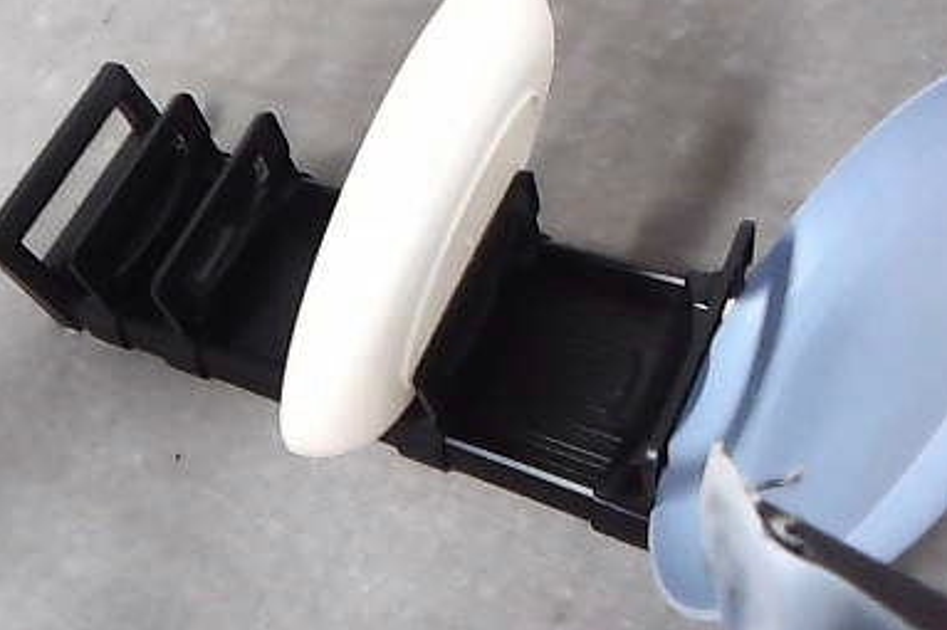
Operator: Which half of the picture (left or right) would you mask so that the part of the blue plate near x=903, y=334 stays visible?
A) right
B) left
Robot: B
Operator: Is the strip of image to the left of the blue plate near x=903, y=334 narrower than the strip to its right?
A) yes
B) no
Robot: B
